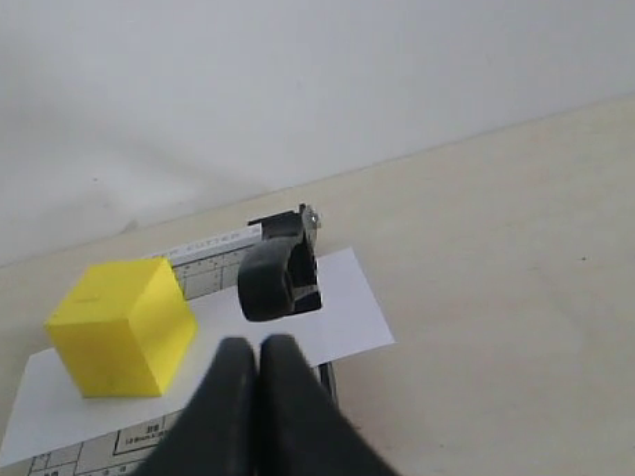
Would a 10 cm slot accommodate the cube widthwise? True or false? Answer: true
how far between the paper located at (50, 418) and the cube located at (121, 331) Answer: approximately 9 cm
